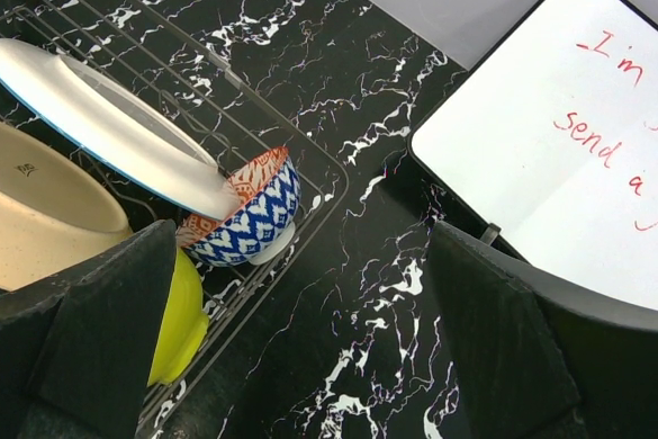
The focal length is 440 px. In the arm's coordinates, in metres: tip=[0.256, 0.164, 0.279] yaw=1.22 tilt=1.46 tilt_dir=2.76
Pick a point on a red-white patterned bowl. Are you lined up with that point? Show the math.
Red-white patterned bowl: pixel (267, 185)
Spot straight below the gripper: (216, 368)
Error right in the image: about 0.011 m
Error up in the image: about 0.096 m
Image right, in the arm's axes = (cos(yaw), sin(yaw)) = (cos(1.22), sin(1.22)) = (0.344, 0.939)
Image up, in the arm's axes = (-sin(yaw), cos(yaw)) = (-0.939, 0.344)
Move = error right * image right + error up * image up = 0.011 * (0.344, 0.939) + 0.096 * (-0.939, 0.344) = (-0.086, 0.043) m
Target = tip + move = (0.256, 0.164) + (-0.086, 0.043) = (0.170, 0.207) m
Length of the move = sqrt((-0.086)^2 + 0.043^2) = 0.096 m
Lined up (within 0.02 m)? 0.096 >= 0.02, so no
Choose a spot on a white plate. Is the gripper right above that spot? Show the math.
White plate: pixel (93, 112)
Spot straight below the gripper: (216, 368)
Error right in the image: about -0.098 m
Error up in the image: about 0.101 m
Image right, in the arm's axes = (cos(yaw), sin(yaw)) = (cos(1.22), sin(1.22)) = (0.344, 0.939)
Image up, in the arm's axes = (-sin(yaw), cos(yaw)) = (-0.939, 0.344)
Move = error right * image right + error up * image up = -0.098 * (0.344, 0.939) + 0.101 * (-0.939, 0.344) = (-0.129, -0.057) m
Target = tip + move = (0.256, 0.164) + (-0.129, -0.057) = (0.127, 0.107) m
Length of the move = sqrt((-0.129)^2 + (-0.057)^2) = 0.141 m
Lined up (within 0.02 m)? 0.141 >= 0.02, so no
